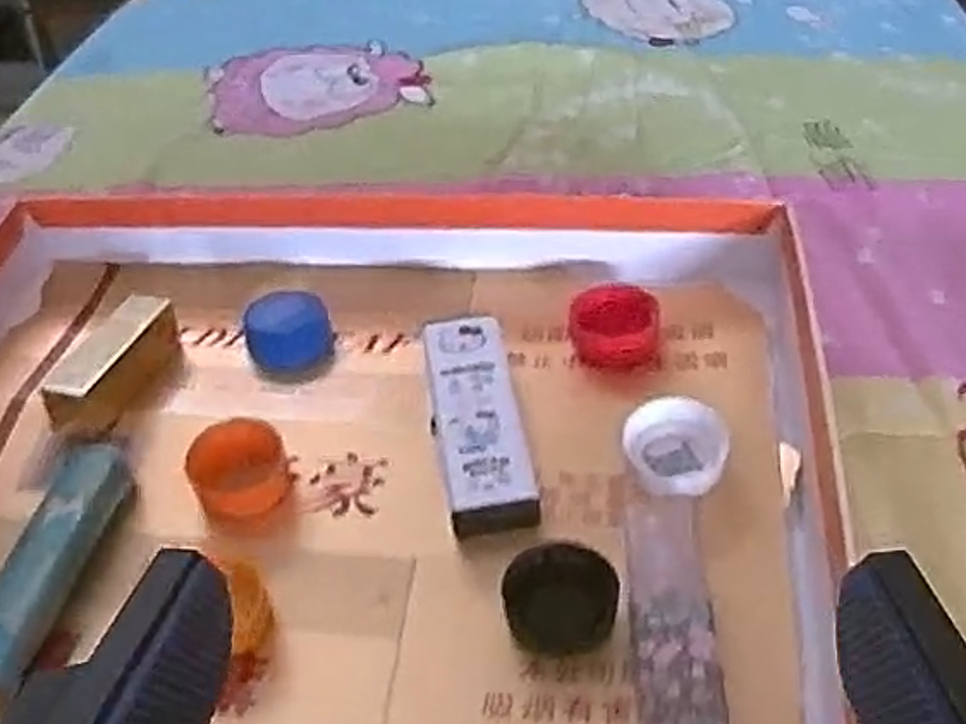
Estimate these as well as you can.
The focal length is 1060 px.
Operator: Does the black cap located at (559, 595) stretch wider than 60mm? Reply YES or NO.
Robot: NO
Operator: What's the straight distance from the black cap located at (559, 595) over to the white cap located at (676, 444)? Answer in a sentence.
Robot: The distance is about 63mm.
Operator: which one closer to camera, the white cap located at (676, 444) or the black cap located at (559, 595)? Answer in a sentence.
Robot: The black cap is the nearer one.
